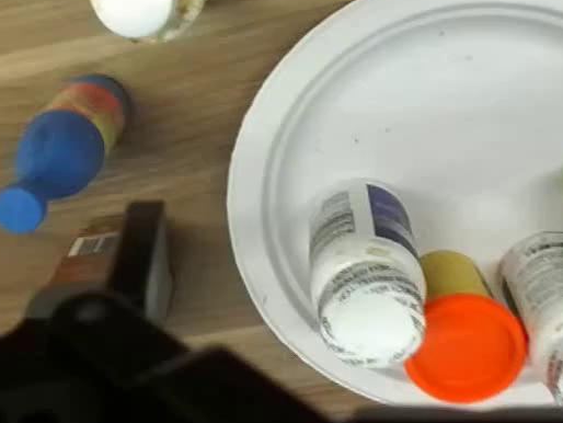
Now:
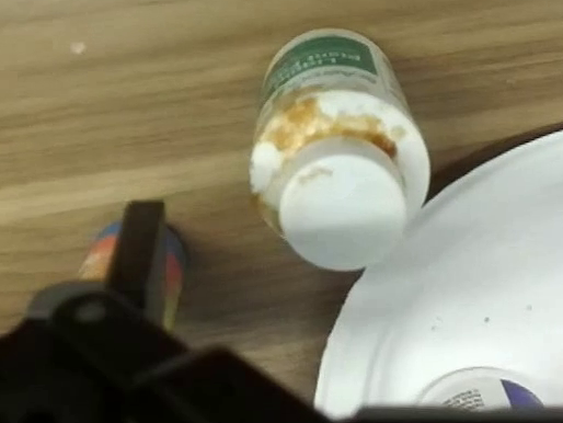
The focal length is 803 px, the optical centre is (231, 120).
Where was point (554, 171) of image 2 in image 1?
[383, 16]
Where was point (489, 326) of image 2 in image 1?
[358, 145]
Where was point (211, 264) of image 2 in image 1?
[149, 108]
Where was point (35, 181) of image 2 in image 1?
[15, 51]
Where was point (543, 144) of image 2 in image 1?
out of view
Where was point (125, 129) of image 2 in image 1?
[77, 7]
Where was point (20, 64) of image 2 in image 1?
out of view
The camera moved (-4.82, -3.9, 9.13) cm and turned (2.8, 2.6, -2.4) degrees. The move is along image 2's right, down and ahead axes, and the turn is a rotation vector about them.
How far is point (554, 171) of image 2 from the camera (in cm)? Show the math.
Same point in image 1: (383, 16)
Lens distortion: small
Without the rotation = (383, 16) rotated by (-2.8, -2.6, 2.4) degrees = (348, 62)
Disparity in x = 348 - 554 = -206 px
Pixels from centre = 348 - 231 = 117 px
Depth = (focal length × move right - pixels from centre × move ahead) / disparity = (803 × (-4.82) - 117 × 9.13) / (-206) = (-3870.46 - 1068.21) / (-206) = -4938.67 / (-206) = 24.0 cm
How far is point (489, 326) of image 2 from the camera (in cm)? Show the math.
Same point in image 1: (358, 145)
Lens distortion: small
Without the rotation = (358, 145) rotated by (-2.8, -2.6, 2.4) degrees = (319, 189)
Disparity in x = 319 - 489 = -170 px
Pixels from centre = 319 - 231 = 88 px
Depth = (focal length × move right - pixels from centre × move ahead) / disparity = (803 × (-4.82) - 88 × 9.13) / (-170) = (-3870.46 - 803.44) / (-170) = -4673.9 / (-170) = 27.5 cm
